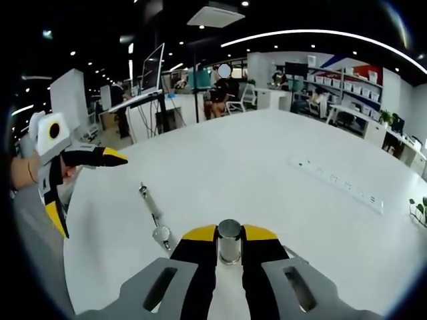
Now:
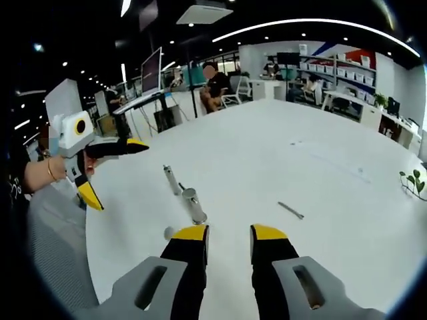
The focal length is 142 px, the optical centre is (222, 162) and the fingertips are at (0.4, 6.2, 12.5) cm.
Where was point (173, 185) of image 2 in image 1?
[150, 206]
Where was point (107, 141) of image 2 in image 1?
[84, 149]
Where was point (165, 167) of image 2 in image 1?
[142, 187]
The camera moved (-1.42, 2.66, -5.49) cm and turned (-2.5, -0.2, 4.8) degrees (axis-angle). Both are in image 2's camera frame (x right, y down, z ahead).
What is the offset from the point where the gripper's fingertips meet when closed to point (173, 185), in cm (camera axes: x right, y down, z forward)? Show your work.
In image 1: (150, 206)
Lens distortion: too large to triangulate
Depth ≈ 25.1 cm
Right of the camera ≈ -9.2 cm
Down from the camera ≈ 4.2 cm
Offset = (right, down, depth) − fingertips = (-9.2, 4.2, 25.1) − (0.4, 6.2, 12.5) = (-9.6, -2.0, 12.6) cm
Is that point where the fingertips would close? no
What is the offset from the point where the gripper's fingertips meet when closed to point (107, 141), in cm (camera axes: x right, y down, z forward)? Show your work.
In image 1: (84, 149)
Lens distortion: too large to triangulate
Depth ≈ 20.7 cm
Right of the camera ≈ -22.4 cm
Down from the camera ≈ -4.2 cm
Offset = (right, down, depth) − fingertips = (-22.4, -4.2, 20.7) − (0.4, 6.2, 12.5) = (-22.8, -10.4, 8.2) cm
Is that point where the fingertips would close? no
